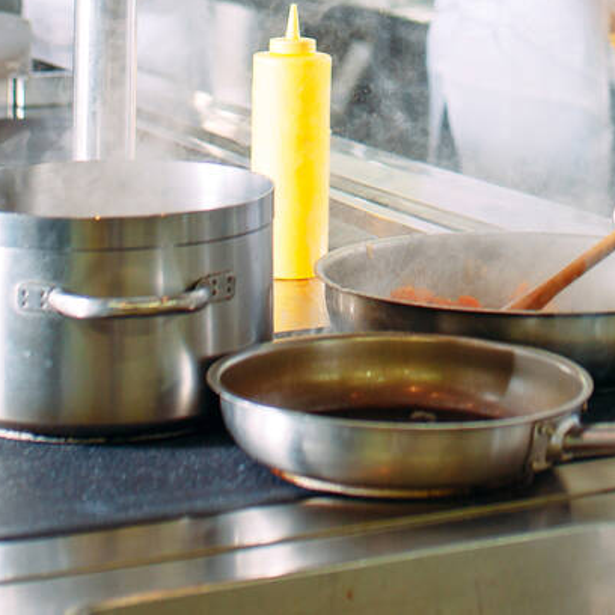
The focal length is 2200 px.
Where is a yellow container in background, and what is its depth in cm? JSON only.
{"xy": [294, 146], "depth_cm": 188.6}
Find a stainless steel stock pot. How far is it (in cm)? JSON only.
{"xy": [97, 291], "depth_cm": 138.8}
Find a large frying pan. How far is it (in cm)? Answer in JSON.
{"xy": [448, 412], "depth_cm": 143.5}
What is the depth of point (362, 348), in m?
1.466
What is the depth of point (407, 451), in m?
1.319
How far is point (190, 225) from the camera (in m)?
1.411
